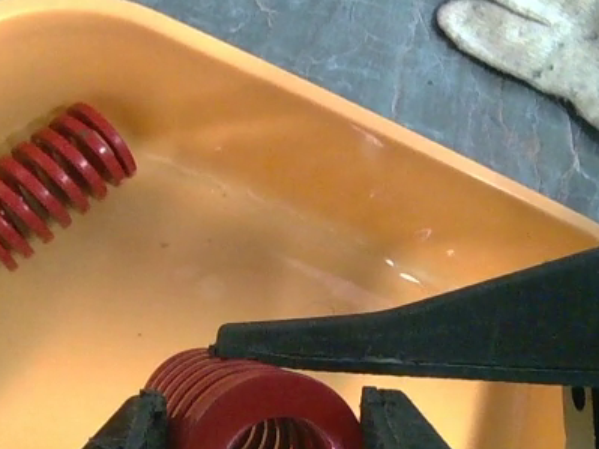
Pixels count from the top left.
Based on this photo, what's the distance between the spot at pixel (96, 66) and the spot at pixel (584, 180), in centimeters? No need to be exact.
23 cm
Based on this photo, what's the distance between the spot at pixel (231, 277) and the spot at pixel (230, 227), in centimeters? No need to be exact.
2 cm
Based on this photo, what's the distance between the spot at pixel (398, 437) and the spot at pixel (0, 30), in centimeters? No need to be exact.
13 cm
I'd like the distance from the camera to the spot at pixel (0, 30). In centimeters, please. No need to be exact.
14 cm
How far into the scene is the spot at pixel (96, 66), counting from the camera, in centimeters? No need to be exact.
17 cm
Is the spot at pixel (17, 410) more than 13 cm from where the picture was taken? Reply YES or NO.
YES
